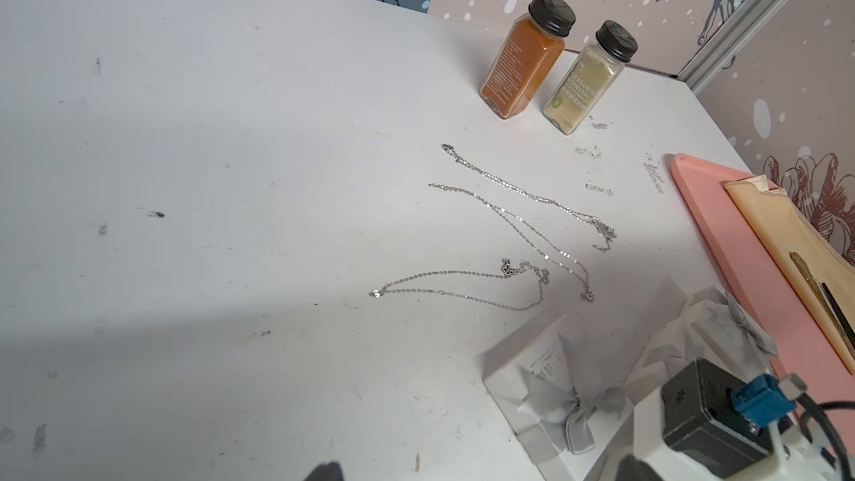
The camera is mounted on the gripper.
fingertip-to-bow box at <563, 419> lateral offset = Right: 5.1 centimetres
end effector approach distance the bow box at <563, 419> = 11.1 centimetres
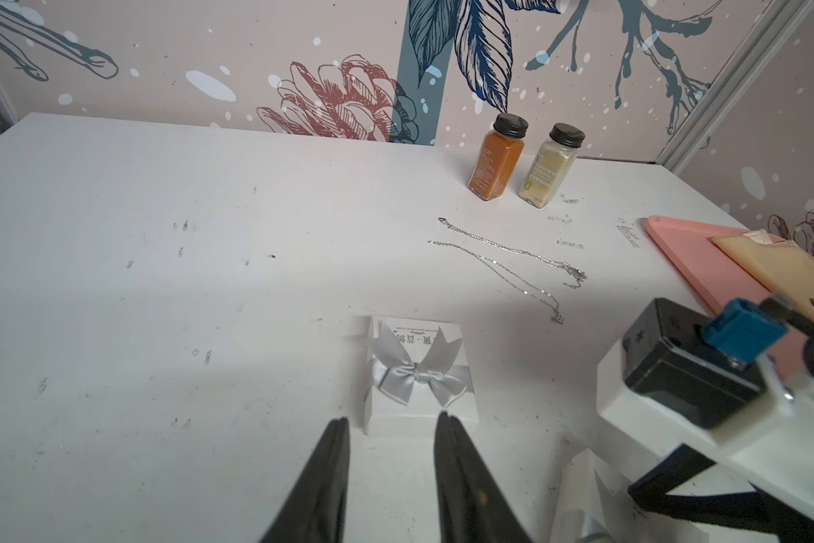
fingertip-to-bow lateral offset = Right: 3.2 centimetres
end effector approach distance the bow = 10.2 centimetres
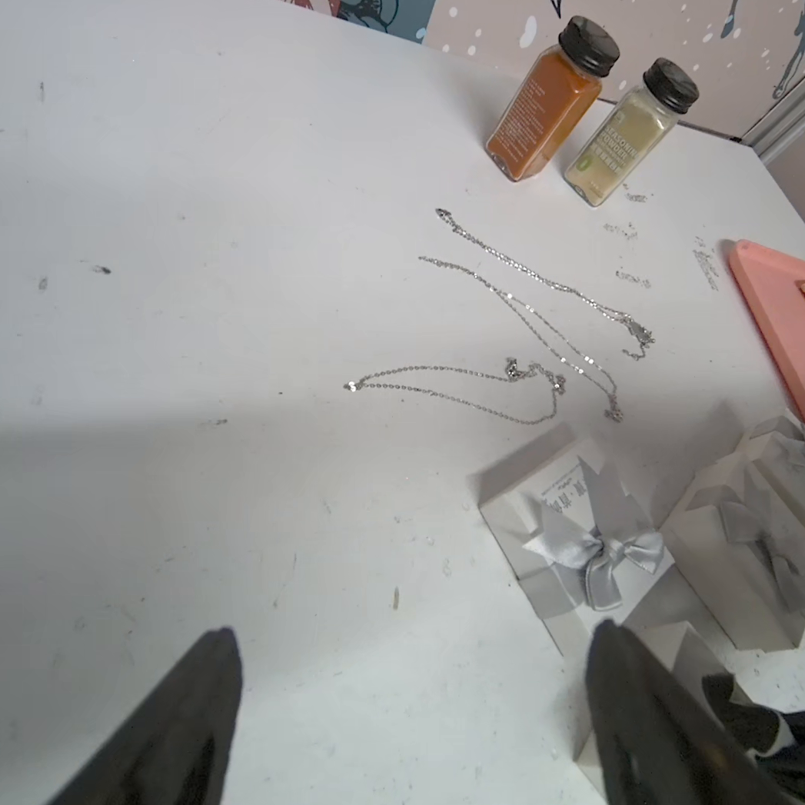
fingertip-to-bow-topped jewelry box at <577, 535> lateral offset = Right: 7.8 centimetres
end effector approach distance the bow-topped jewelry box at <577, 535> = 12.0 centimetres
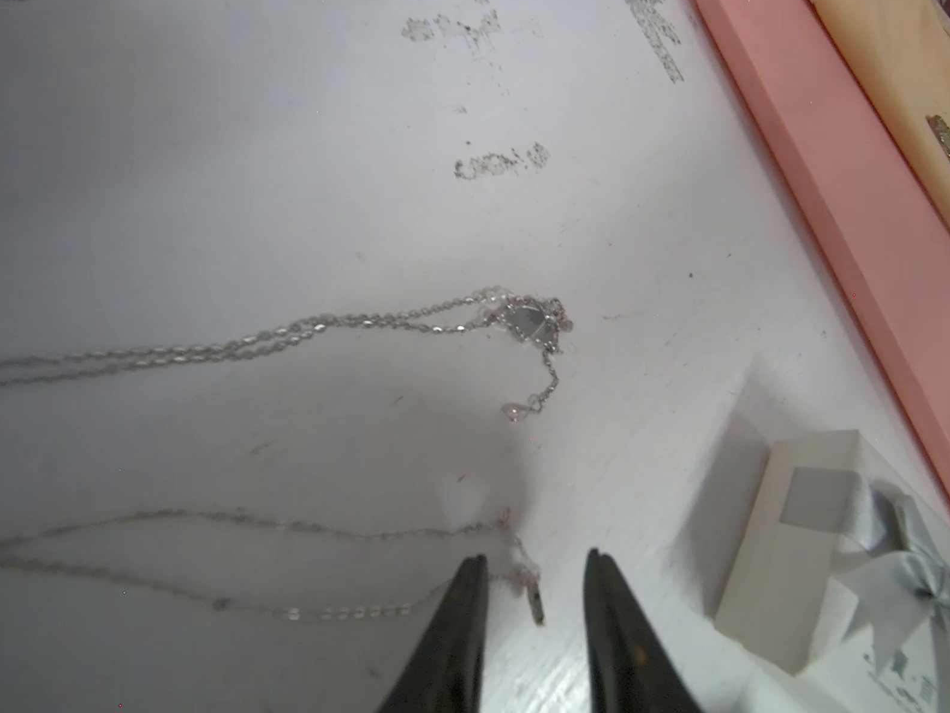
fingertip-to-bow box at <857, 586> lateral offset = Right: 9.2 centimetres
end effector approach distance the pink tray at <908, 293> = 15.4 centimetres
